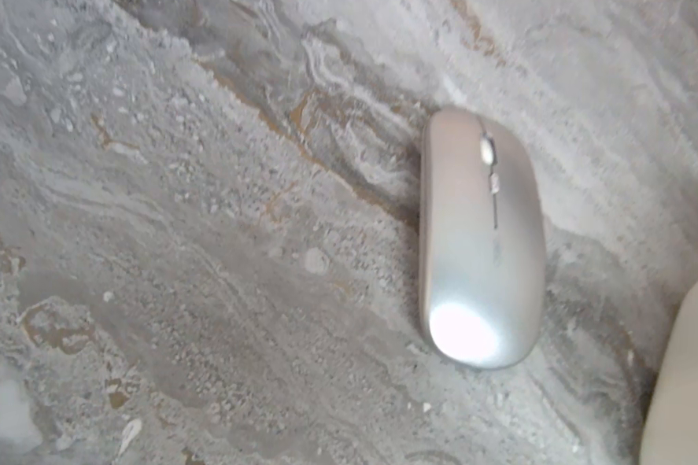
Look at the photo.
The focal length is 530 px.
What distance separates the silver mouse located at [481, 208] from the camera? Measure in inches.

8.6

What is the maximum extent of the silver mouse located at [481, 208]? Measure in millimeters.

103

